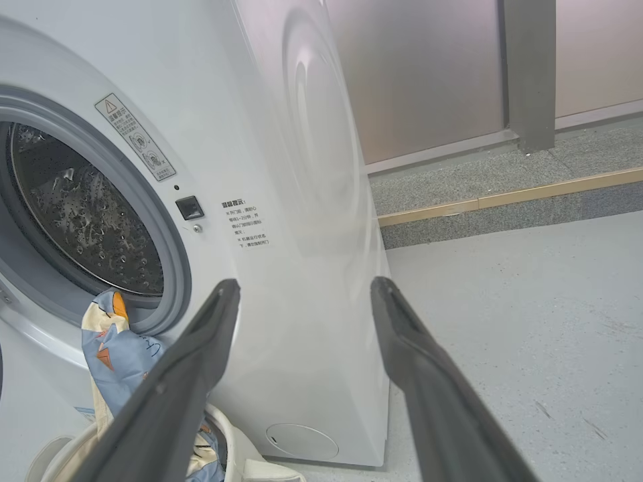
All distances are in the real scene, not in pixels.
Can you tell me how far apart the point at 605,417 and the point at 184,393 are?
66.1 cm

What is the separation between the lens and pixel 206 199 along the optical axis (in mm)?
293

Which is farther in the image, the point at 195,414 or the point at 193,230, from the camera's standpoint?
the point at 193,230

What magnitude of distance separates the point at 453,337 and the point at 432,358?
2.262ft

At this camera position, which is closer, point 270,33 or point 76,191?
point 270,33

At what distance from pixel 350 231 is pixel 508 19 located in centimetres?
89.7

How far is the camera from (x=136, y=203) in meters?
0.328

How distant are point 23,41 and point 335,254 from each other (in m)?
0.366

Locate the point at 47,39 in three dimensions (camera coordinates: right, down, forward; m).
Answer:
(-0.224, -0.166, 0.249)

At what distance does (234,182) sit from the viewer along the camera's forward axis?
279mm

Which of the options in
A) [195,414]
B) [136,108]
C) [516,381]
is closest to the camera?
[195,414]

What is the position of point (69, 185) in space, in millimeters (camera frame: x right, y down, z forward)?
(-375, -83, 464)

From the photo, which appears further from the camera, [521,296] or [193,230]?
[521,296]

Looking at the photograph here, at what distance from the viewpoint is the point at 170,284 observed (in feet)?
1.266

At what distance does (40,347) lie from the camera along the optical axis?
512mm

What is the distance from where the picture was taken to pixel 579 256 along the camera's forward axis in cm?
78.6

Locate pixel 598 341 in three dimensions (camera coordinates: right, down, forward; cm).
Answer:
(49.3, 17.9, 59.7)

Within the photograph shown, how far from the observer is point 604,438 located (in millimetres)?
470

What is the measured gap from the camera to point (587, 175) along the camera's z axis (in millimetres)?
851

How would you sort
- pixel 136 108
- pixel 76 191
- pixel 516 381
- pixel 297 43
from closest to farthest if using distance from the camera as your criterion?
pixel 136 108 < pixel 297 43 < pixel 76 191 < pixel 516 381

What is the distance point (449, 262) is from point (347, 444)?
0.581m

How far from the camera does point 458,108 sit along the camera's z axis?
111.9cm

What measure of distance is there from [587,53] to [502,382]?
0.988 m
